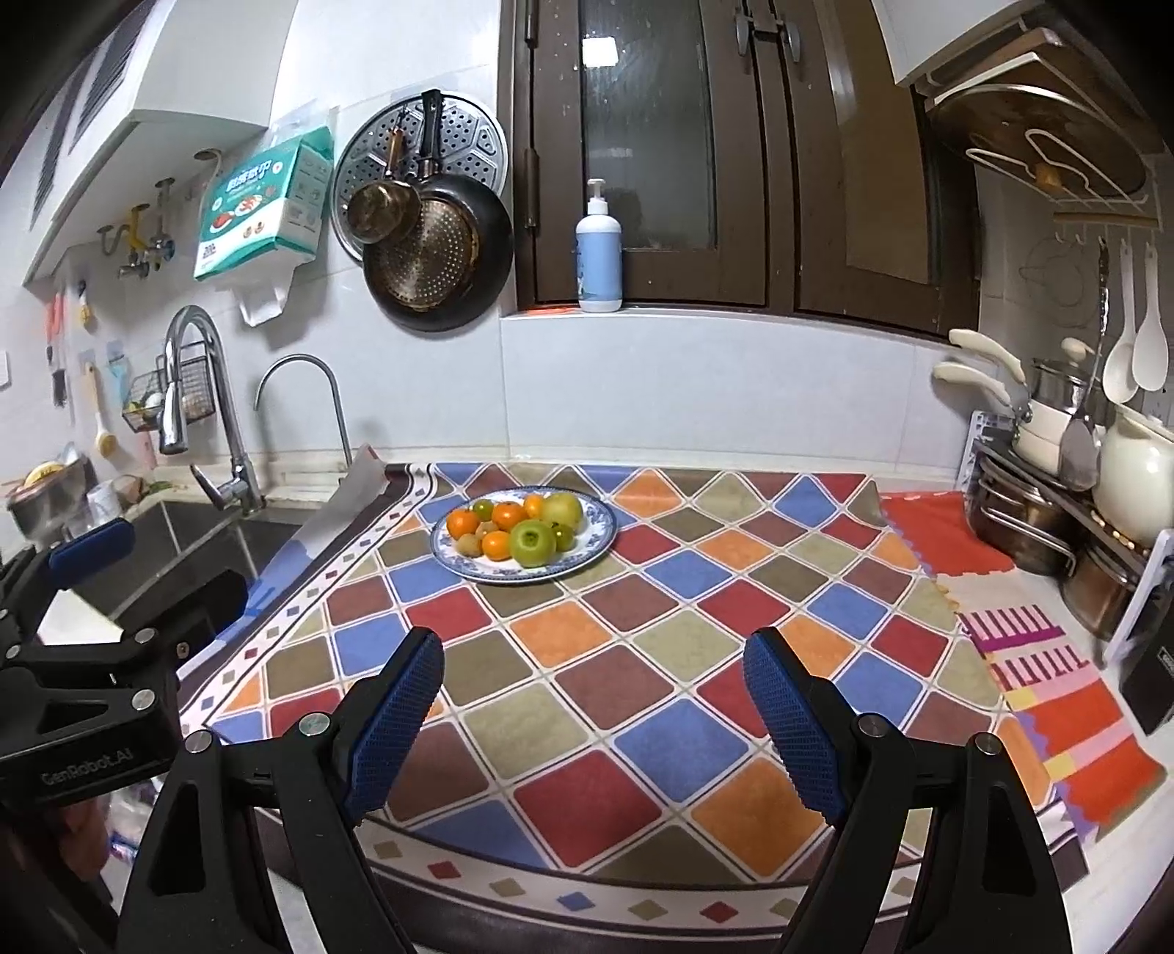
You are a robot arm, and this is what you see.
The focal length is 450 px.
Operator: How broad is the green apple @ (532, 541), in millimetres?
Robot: About 47 mm.
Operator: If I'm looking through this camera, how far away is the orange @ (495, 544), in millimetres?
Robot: About 473 mm.
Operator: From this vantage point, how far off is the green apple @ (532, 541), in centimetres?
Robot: About 45.0 cm.
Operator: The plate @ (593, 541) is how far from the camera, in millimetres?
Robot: About 497 mm.
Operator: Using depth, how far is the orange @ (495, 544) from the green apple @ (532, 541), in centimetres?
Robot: About 4.9 cm.
